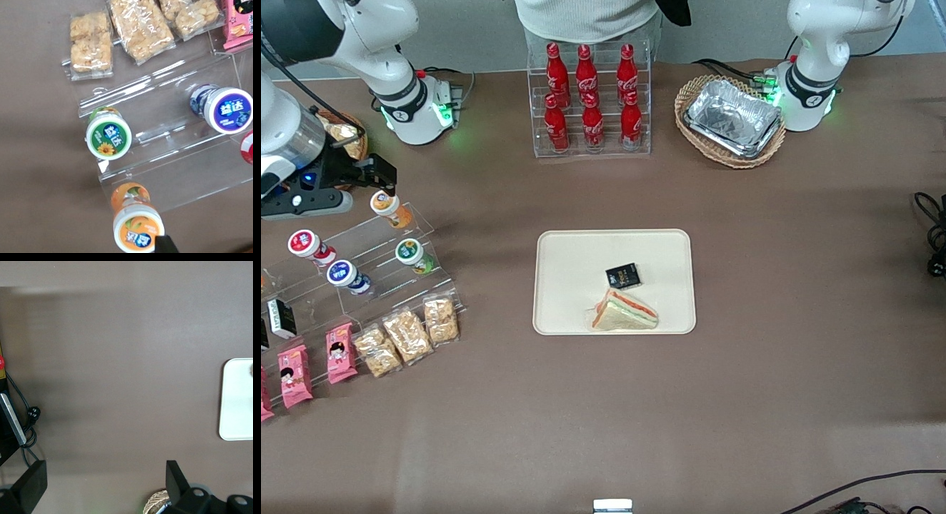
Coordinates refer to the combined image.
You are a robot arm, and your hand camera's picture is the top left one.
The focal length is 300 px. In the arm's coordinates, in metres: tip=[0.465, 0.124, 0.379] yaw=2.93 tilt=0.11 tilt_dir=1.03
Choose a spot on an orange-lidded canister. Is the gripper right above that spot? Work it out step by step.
Orange-lidded canister: pixel (136, 225)
Spot straight below the gripper: (87, 139)
Offset right in the image ≈ 0.052 m
Offset up in the image ≈ -0.081 m
Image right, in the arm's axes = (cos(yaw), sin(yaw)) = (cos(2.93), sin(2.93)) = (-0.978, 0.210)
Image up, in the arm's axes = (-sin(yaw), cos(yaw)) = (-0.210, -0.978)
Move = offset right × image right + offset up × image up = 0.052 × (-0.978, 0.210) + (-0.081) × (-0.210, -0.978) = (-0.034, 0.090) m
Goal = tip + move = (0.465, 0.124) + (-0.034, 0.090) = (0.431, 0.214) m
Distance to move = √((-0.034)² + 0.090²) = 0.096 m
Lined up (within 0.02 m)? 0.096 ≥ 0.02, so no
